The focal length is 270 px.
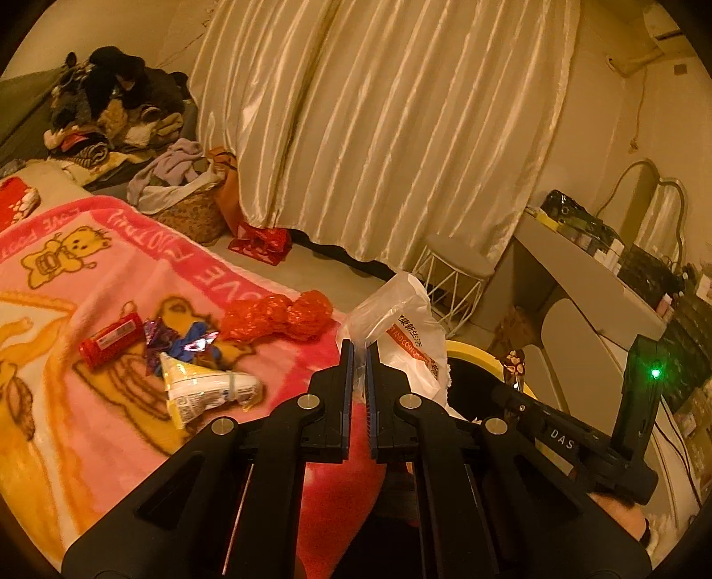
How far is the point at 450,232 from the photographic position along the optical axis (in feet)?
4.539

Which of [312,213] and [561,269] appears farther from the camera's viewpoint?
[312,213]

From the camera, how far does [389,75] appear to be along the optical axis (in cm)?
105.2

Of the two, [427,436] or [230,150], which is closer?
[427,436]

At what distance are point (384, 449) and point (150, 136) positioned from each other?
1804 millimetres

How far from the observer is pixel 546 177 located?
1136 mm

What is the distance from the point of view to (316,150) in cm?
131.1

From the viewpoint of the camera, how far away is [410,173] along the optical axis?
4.196 feet

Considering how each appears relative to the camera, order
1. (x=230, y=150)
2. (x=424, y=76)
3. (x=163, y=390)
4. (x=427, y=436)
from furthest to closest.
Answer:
(x=230, y=150), (x=424, y=76), (x=163, y=390), (x=427, y=436)

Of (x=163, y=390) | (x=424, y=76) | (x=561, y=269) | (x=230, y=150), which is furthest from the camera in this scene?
(x=230, y=150)

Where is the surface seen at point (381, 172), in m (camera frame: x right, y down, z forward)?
(0.129, -0.587, 1.288)

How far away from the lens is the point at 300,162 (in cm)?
134.6

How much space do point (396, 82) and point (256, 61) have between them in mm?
788

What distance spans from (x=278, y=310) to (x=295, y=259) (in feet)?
4.175

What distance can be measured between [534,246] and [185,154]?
1772 mm

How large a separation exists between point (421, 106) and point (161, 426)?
4.768ft

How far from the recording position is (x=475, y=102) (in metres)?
1.029

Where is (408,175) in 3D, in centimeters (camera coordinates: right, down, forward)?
(26.4, -57.5, 128.3)

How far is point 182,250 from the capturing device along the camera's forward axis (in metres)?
0.390

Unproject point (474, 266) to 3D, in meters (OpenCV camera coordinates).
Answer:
(0.526, -0.100, 1.135)

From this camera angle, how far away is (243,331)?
32.4 centimetres

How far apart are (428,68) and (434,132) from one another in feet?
1.132

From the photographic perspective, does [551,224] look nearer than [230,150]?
Yes
